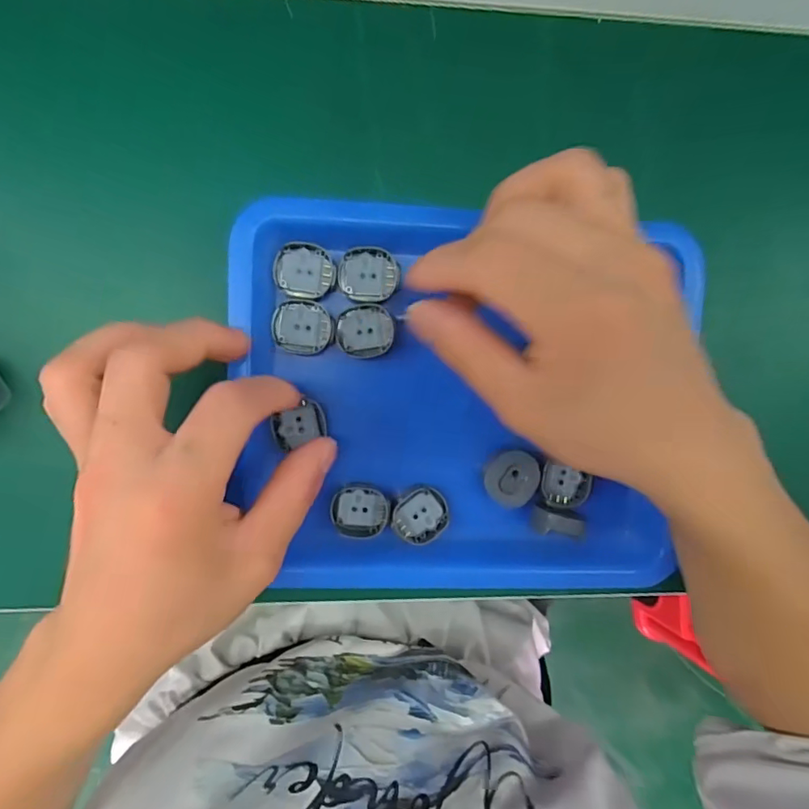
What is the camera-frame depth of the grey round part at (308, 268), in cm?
24.5
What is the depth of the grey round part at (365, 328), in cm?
25.2
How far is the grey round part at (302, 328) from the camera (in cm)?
24.9
